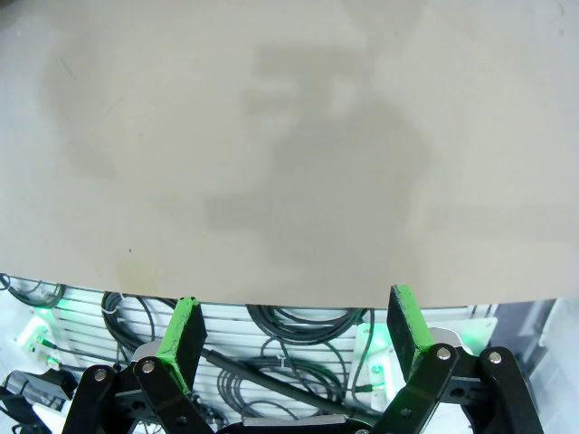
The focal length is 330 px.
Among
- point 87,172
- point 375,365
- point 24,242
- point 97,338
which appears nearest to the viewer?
point 87,172

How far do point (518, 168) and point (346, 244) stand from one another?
0.160 metres

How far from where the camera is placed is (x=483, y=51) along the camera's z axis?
18.5 cm

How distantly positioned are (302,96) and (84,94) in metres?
0.179

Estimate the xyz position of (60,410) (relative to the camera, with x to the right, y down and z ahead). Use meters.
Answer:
(-0.677, 0.543, 0.680)

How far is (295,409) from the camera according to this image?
1.903 feet

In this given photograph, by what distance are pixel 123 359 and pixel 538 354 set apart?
2.010 metres

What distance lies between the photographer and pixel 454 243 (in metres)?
0.252

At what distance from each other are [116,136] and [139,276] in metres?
0.134

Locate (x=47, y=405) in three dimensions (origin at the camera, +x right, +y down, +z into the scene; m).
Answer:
(-0.723, 0.536, 0.671)

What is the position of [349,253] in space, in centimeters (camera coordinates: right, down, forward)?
(4.8, 2.3, 26.3)

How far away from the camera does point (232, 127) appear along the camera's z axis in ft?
0.740

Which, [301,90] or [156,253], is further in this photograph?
[156,253]

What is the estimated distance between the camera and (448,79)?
19.8 centimetres

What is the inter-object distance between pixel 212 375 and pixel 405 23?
611 millimetres

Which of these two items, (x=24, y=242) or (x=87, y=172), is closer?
(x=87, y=172)

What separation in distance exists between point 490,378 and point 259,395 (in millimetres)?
582

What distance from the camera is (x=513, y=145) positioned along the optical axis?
212 mm

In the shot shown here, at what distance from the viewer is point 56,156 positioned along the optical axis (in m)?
0.242

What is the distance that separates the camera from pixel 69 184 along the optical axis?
25.4cm

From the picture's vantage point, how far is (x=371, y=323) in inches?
18.08

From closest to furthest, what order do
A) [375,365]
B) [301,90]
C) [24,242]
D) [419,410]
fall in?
[419,410] < [301,90] < [24,242] < [375,365]

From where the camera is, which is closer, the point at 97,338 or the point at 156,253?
the point at 156,253
